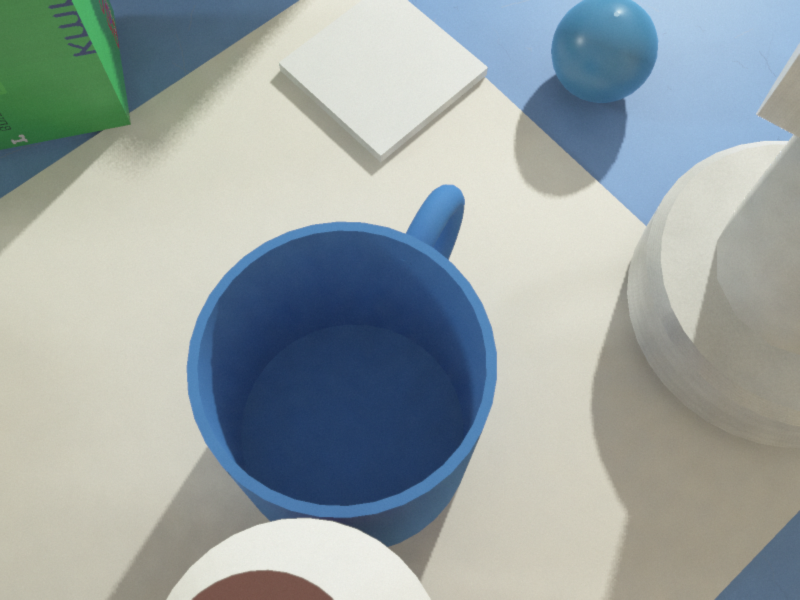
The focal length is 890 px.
What is the depth value of the mug seen at (347, 372) in millimeters? Digits only. Answer: 327
depth from camera for the ball seen at (604, 49)
Answer in millimeters. Digits only. Answer: 344
Please tell me the depth of the surface at (255, 394) as seen from the camera. Answer in millimeters. Digits only. Answer: 323
From the viewpoint of this shot, is the tile seen at (383, 72) under 700mm away? Answer: Yes
Estimate depth: the surface at (222, 360). Answer in millimeters. Digits only. Answer: 275
Where along the depth axis is the surface at (189, 333), counting from the camera in millimeters? Digits only. Answer: 336
